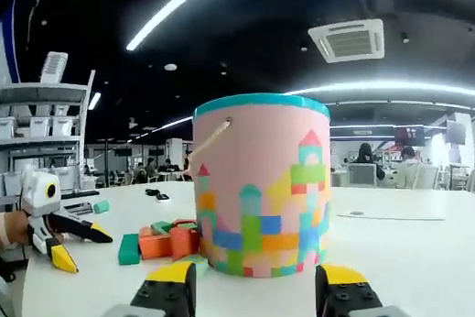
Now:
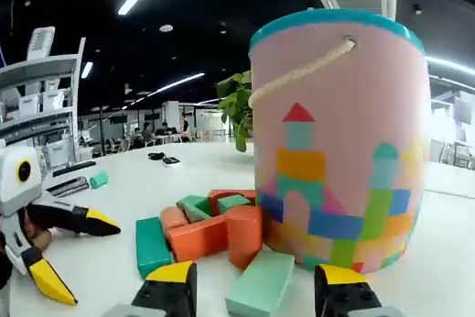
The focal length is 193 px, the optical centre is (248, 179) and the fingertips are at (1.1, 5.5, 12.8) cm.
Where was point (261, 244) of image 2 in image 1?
[190, 251]
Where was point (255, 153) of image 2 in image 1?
[195, 194]
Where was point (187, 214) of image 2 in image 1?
[153, 232]
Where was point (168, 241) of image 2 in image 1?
[139, 247]
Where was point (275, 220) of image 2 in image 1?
[201, 236]
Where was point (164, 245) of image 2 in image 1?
[137, 250]
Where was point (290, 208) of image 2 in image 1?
[204, 229]
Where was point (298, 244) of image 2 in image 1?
[209, 251]
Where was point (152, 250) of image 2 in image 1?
[130, 253]
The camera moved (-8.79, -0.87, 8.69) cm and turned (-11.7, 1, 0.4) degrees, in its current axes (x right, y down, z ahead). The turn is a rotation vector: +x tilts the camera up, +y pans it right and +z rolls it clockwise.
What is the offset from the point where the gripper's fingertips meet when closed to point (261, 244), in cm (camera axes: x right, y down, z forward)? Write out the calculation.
Same point in image 1: (190, 251)
Lens distortion: too large to triangulate
Estimated depth ~ 15.2 cm
Right of the camera ~ 1.0 cm
Down from the camera ~ 5.3 cm
Offset = (right, down, depth) - fingertips = (1.0, 5.3, 15.2) - (1.1, 5.5, 12.8) = (-0.1, -0.2, 2.4) cm
Would the fingertips close on that exact spot? no
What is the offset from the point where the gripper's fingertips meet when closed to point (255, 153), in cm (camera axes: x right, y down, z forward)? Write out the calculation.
Same point in image 1: (195, 194)
Lens distortion: small
Without the rotation = (195, 194) rotated by (11.7, -1, -0.4) degrees = (191, 155)
Disparity in x = 191 - 255 = -64 px
Pixels from centre = 191 - 248 = -57 px
Depth = (focal length * move right - pixels from centre * move ahead) / disparity = (193 * (-8.79) - (-57) * 8.69) / (-64) = (-1696.47 - (-495.33)) / (-64) = -1201.14 / (-64) = 18.8 cm
Right of the camera = (x - centre x) * depth / focal length = (255 - 248) * 18.8 / 193 = 0.7 cm
Down from the camera = (y - centre y) * depth / focal length = (153 - 179) * 18.8 / 193 = -2.5 cm
Offset = (right, down, depth) - fingertips = (0.7, -2.5, 18.8) - (1.1, 5.5, 12.8) = (-0.4, -8.0, 6.0) cm
Would the fingertips close on that exact spot? no
